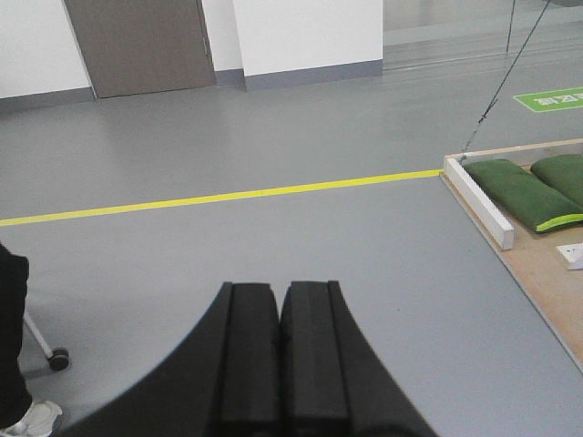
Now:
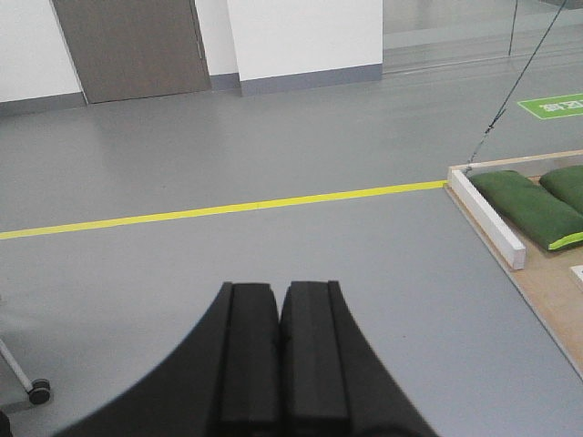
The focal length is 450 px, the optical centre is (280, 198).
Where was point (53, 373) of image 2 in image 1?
[70, 343]
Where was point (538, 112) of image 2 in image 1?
[533, 105]
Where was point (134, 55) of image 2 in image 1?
[141, 51]
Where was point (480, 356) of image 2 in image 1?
[469, 326]
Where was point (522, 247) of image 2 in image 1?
[511, 229]
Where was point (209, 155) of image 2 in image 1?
[214, 146]
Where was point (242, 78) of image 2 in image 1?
[247, 74]
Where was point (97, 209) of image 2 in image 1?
[108, 197]
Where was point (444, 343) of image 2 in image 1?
[436, 315]
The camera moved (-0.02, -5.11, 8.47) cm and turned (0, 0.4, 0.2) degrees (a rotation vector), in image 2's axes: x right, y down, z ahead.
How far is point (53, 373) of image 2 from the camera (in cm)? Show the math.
In image 1: (70, 343)
Lens distortion: small
Without the rotation = (70, 343) rotated by (0, -0.4, -0.2) degrees = (67, 344)
Parallax in y = 344 - 373 = -29 px
Pixels from centre = 344 - 198 = 146 px
Depth = (focal length * move down - pixels from centre * move ahead) / parallax = (450 * (-5.11) - 146 * 8.47) / (-29) = (-2299.5 - 1236.62) / (-29) = -3536.12 / (-29) = 121.9 cm
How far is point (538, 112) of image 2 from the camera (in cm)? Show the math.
In image 1: (533, 105)
Lens distortion: small
Without the rotation = (533, 105) rotated by (0, -0.4, -0.2) degrees = (529, 104)
Parallax in x = 529 - 538 = -9 px, too small to triangulate
Depth by eye ≈ 228.6 cm
